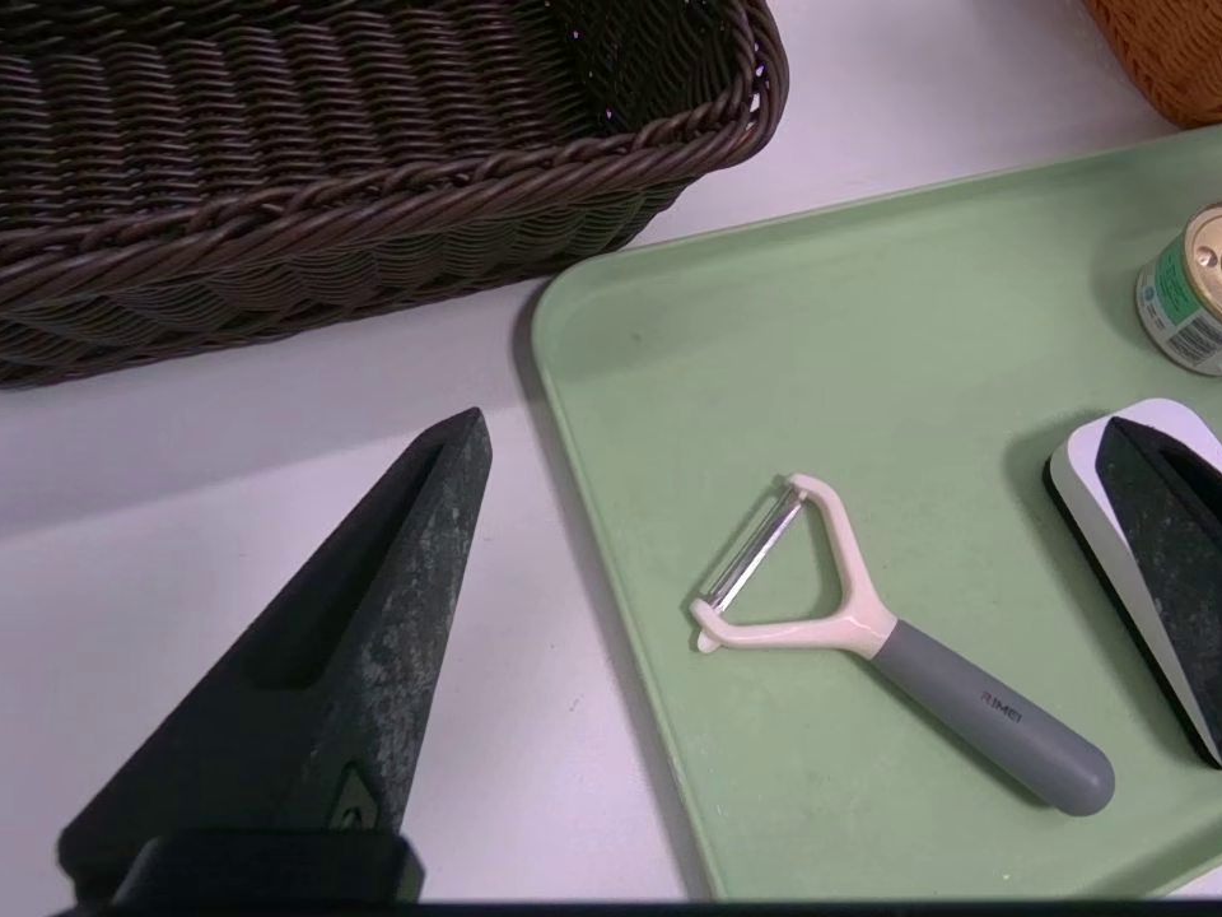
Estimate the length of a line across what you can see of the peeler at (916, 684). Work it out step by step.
Physical size: about 13.7 cm
Edge pixels: (739, 549), (1086, 814)
Size in pixels = sqrt((1086 - 739)^2 + (814 - 549)^2) = 437 px
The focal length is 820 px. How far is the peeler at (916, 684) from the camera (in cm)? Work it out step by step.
Depth = focal length * physical size / size in pixels = 820 * 13.7 / 437 = 25.7 cm
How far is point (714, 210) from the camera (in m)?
0.337
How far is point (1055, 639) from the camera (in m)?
0.290
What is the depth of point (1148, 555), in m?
0.110
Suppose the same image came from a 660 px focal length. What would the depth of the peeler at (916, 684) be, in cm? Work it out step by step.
Depth = focal length * physical size / size in pixels = 660 * 13.7 / 437 = 20.7 cm
